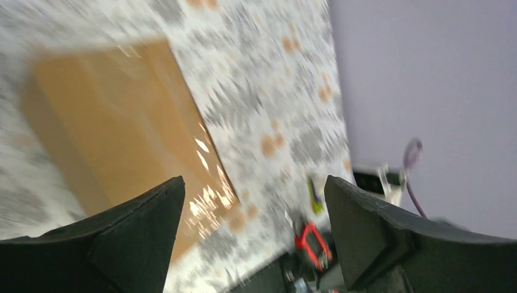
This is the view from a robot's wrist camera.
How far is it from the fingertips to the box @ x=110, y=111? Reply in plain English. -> The gap is 14.1 cm.
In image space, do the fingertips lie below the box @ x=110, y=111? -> Yes.
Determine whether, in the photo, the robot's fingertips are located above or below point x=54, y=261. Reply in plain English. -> The robot's fingertips appear above point x=54, y=261 in the photo.
